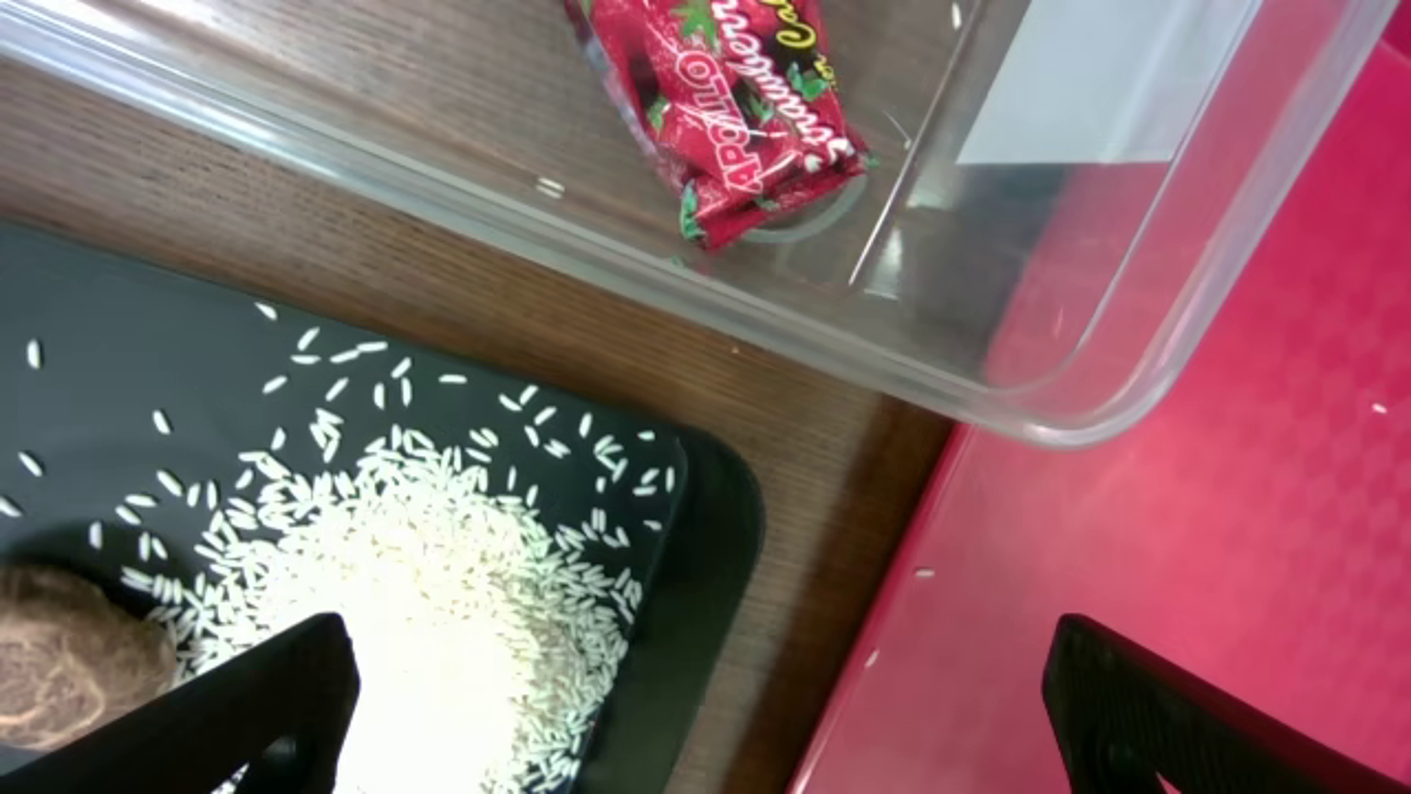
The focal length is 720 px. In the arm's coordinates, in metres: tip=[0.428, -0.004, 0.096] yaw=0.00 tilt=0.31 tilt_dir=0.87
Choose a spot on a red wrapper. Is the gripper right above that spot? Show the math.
Red wrapper: pixel (713, 65)
Going straight down, the gripper lands at: (625, 442)
Gap right in the picture ≈ 0.016 m
Gap up in the picture ≈ 0.089 m
Picture right, in the arm's axes = (cos(yaw), sin(yaw)) = (cos(0.00), sin(0.00)) = (1.000, 0.000)
Picture up, in the arm's axes = (-sin(yaw), cos(yaw)) = (0.000, 1.000)
Move = gap right · picture right + gap up · picture up = 0.016 · (1.000, 0.000) + 0.089 · (0.000, 1.000) = (0.016, 0.089) m
Target = tip + move = (0.428, -0.004) + (0.016, 0.089) = (0.444, 0.085) m
Distance to move = √(0.016² + 0.089²) = 0.090 m
Lined up (within 0.02 m)? 0.090 ≥ 0.02, so no
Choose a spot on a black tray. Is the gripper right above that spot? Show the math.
Black tray: pixel (159, 342)
Going straight down, the gripper lands at: (625, 442)
Gap right in the picture ≈ -0.108 m
Gap up in the picture ≈ 0.029 m
Picture right, in the arm's axes = (cos(yaw), sin(yaw)) = (cos(0.00), sin(0.00)) = (1.000, 0.000)
Picture up, in the arm's axes = (-sin(yaw), cos(yaw)) = (0.000, 1.000)
Move = gap right · picture right + gap up · picture up = -0.108 · (1.000, 0.000) + 0.029 · (0.000, 1.000) = (-0.108, 0.029) m
Target = tip + move = (0.428, -0.004) + (-0.108, 0.029) = (0.320, 0.025) m
Distance to move = √((-0.108)² + 0.029²) = 0.112 m
Lined up (within 0.02 m)? 0.112 ≥ 0.02, so no
